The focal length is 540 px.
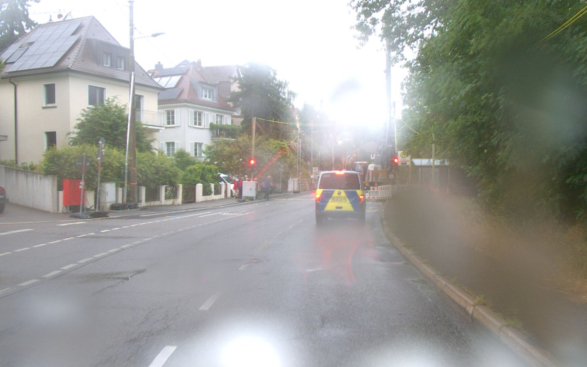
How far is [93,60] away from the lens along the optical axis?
37.5 metres

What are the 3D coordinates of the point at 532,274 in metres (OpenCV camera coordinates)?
(3.68, 1.34, 8.28)

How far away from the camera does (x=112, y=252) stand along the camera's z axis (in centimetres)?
1136

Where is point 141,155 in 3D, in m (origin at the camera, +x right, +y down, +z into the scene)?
(-7.91, -1.41, 28.24)

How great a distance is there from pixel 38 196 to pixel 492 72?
19.8 m

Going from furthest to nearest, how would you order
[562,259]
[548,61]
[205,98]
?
[205,98] > [562,259] > [548,61]

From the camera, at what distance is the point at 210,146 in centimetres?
4730

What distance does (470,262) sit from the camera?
378 inches

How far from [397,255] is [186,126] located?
144 ft

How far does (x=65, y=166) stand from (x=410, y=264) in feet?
54.1

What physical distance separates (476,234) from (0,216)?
55.1 feet

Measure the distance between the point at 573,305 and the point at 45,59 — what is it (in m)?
38.5

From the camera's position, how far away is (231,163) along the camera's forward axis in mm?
47070

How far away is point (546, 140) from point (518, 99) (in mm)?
2046

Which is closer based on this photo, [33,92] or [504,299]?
[504,299]

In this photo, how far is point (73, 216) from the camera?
19968 mm

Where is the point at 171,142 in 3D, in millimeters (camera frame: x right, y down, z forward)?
(-12061, -3896, 53688)

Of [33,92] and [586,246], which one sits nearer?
[586,246]

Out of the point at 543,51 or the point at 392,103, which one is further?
the point at 392,103

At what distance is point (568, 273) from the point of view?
7.64 meters

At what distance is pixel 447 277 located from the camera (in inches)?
325

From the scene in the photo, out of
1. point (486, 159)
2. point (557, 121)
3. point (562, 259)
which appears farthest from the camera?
point (486, 159)

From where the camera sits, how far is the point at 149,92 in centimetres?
4207
